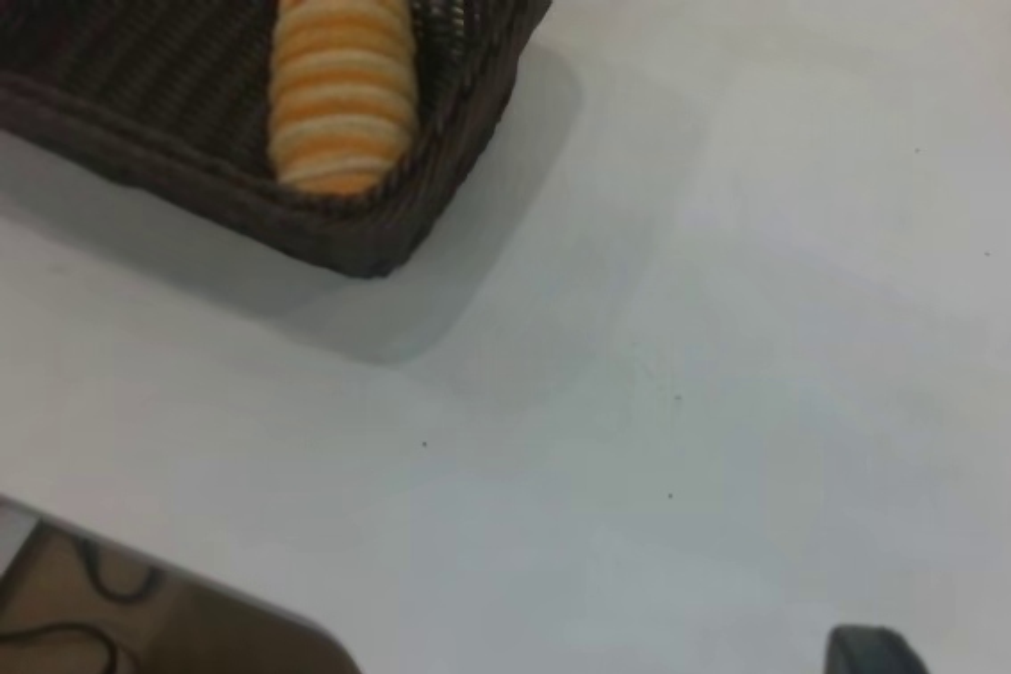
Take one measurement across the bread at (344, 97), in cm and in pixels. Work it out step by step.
Real size ≈ 6.2 cm
Endpoints: (270, 97), (416, 97)
Apparent size = 416 - 270 = 146 px
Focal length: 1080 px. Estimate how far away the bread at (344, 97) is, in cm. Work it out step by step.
Depth = focal length * real size / apparent size = 1080 * 6.2 / 146 = 45.9 cm
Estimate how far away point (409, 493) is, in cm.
44.4
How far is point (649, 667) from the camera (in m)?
0.415
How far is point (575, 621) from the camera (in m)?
0.422
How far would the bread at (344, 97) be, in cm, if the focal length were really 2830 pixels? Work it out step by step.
Depth = focal length * real size / apparent size = 2830 * 6.2 / 146 = 120.2 cm
